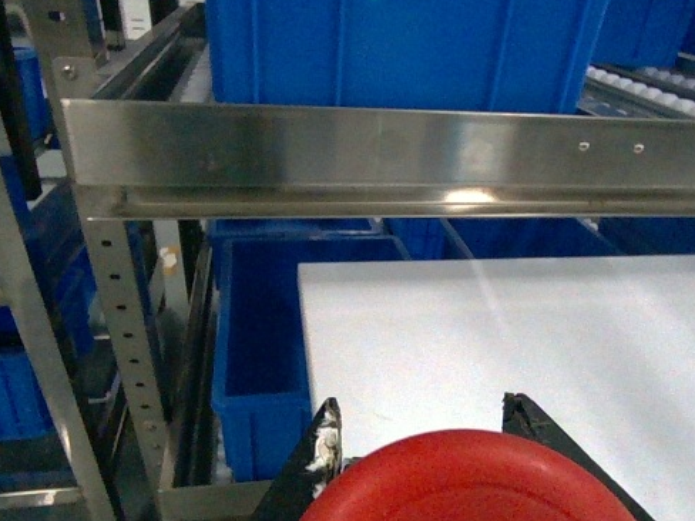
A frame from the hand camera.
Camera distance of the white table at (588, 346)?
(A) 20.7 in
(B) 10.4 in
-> (A)
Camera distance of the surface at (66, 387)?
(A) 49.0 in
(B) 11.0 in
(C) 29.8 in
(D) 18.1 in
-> (C)
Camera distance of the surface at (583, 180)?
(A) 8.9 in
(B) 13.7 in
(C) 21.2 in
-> (C)
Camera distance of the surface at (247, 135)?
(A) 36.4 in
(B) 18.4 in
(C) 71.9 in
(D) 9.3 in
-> (B)
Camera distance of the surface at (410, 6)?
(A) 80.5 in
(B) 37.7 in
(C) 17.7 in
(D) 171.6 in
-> (C)
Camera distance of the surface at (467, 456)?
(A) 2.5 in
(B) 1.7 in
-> (A)
